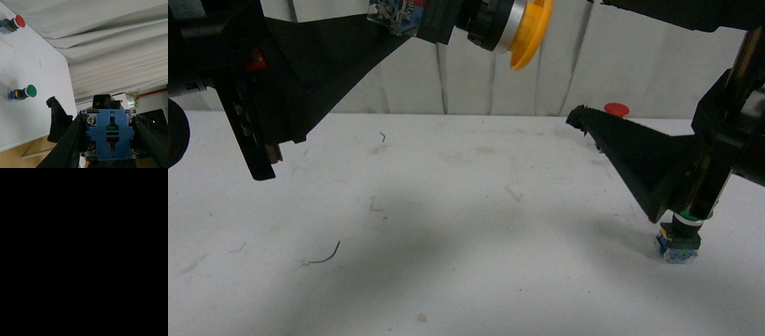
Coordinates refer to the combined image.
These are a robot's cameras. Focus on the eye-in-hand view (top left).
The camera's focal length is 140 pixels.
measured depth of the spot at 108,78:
142.4 cm.
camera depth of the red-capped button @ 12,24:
44.5 cm.
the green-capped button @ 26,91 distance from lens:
40.5 cm.
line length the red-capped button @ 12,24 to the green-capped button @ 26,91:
22.0 cm.
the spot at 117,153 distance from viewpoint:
8.2 cm.
